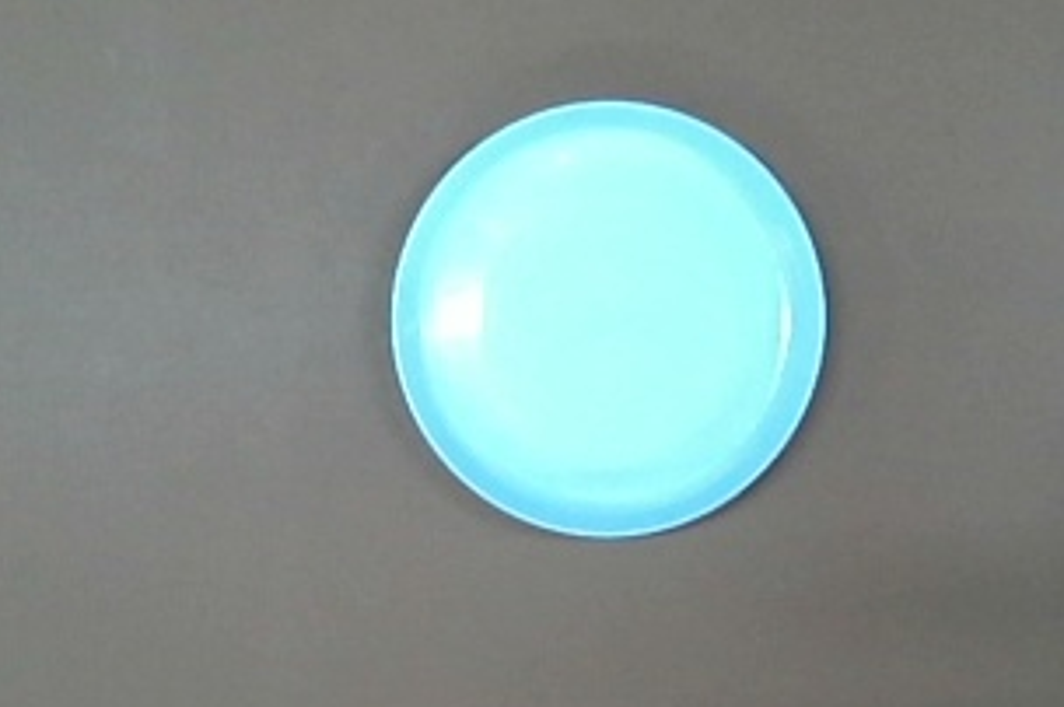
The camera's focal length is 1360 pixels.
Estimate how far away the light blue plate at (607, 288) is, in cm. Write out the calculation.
True size ≈ 18.6 cm
Edges: (609, 103), (609, 537)
Apparent size = 537 − 103 = 434 px
Depth = focal length × true size ÷ apparent size = 1360 × 18.6 ÷ 434 = 58.3 cm
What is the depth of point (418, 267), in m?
0.586
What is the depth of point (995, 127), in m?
0.593
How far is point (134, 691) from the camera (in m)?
0.613
